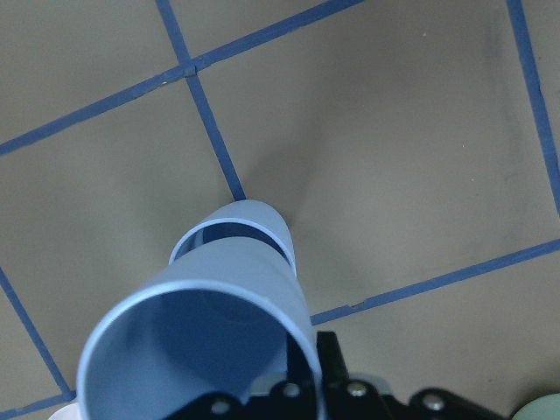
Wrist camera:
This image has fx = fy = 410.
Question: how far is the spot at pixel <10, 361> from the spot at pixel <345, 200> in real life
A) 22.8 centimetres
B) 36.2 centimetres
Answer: B

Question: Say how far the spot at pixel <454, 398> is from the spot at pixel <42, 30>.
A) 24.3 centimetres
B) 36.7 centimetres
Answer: B

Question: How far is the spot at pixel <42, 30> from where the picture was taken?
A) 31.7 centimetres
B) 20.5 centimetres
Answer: A

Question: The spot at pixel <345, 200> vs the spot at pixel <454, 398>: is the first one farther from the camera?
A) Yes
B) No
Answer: A

